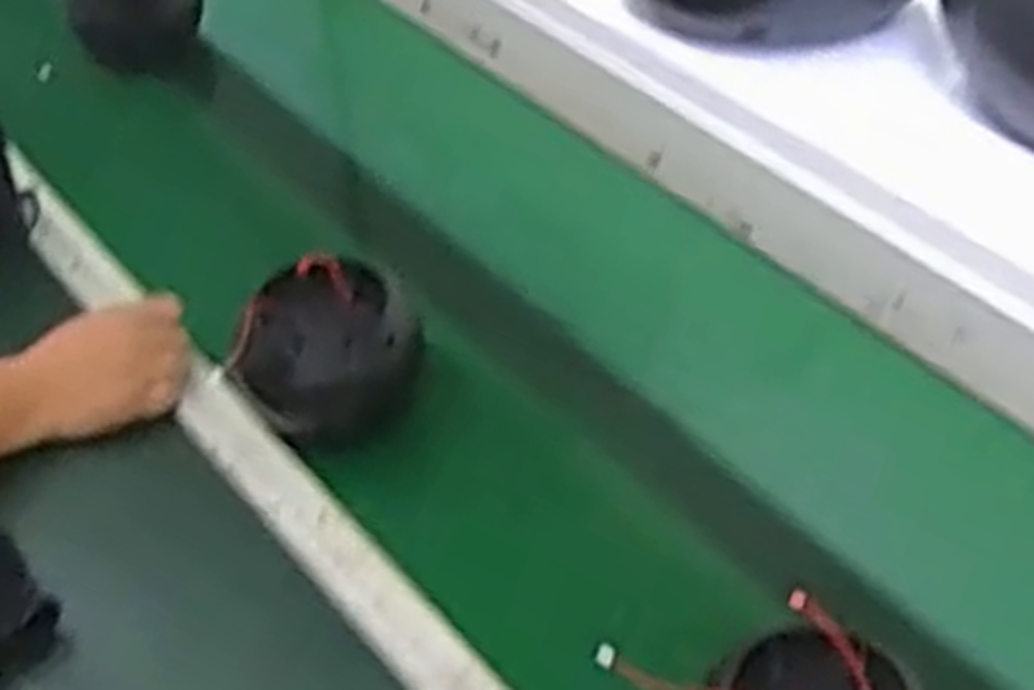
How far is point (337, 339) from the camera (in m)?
1.065
